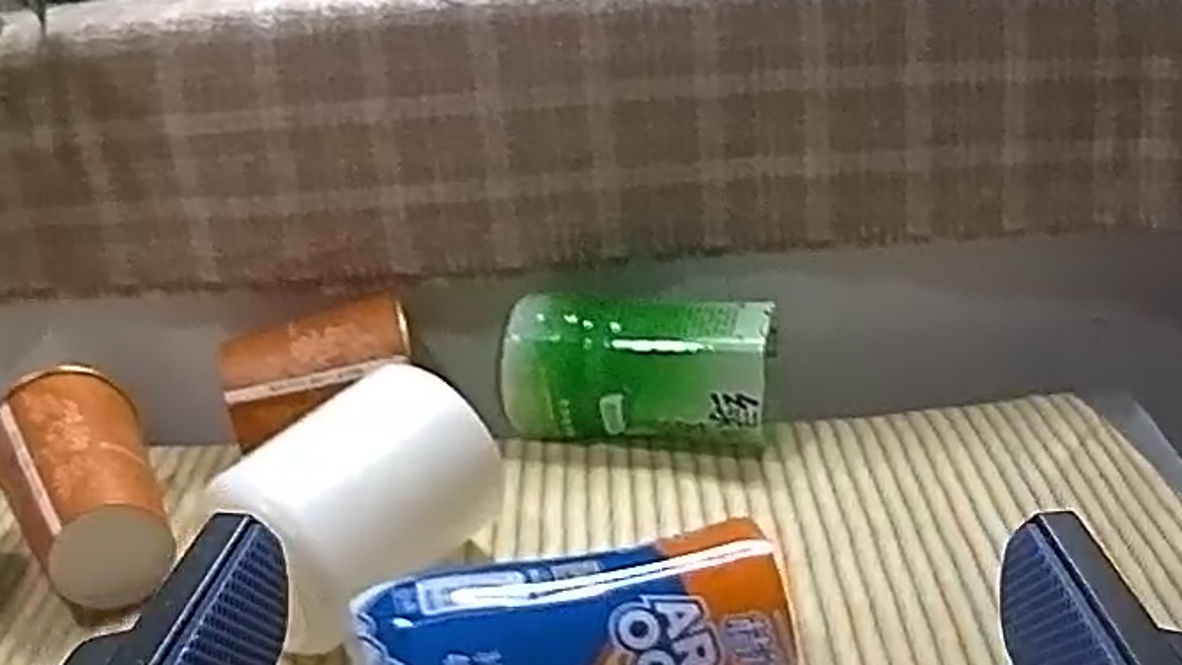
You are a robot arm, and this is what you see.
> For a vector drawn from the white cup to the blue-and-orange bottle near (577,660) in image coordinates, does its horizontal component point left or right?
right
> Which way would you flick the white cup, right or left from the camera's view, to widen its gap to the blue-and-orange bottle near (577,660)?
left
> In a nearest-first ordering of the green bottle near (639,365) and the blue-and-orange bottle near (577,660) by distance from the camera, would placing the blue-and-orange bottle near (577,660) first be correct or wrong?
correct
